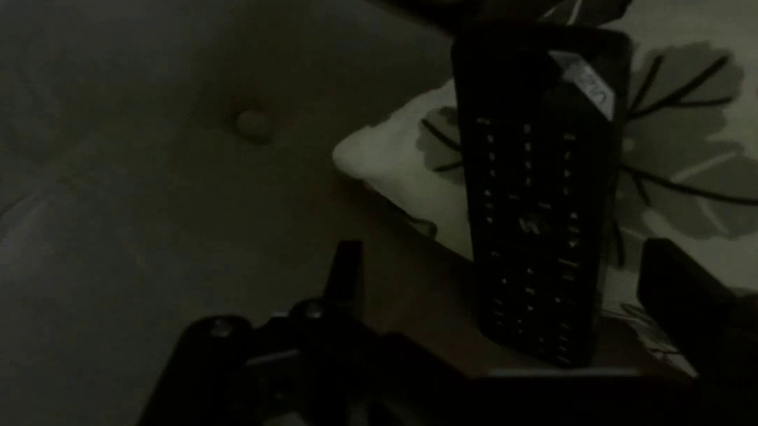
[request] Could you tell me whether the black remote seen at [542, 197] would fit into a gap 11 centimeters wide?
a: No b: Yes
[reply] b: Yes
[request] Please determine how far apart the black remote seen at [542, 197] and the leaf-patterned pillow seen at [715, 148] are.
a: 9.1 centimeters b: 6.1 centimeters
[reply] b: 6.1 centimeters
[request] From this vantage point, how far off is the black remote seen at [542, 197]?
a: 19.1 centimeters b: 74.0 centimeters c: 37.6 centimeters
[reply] a: 19.1 centimeters
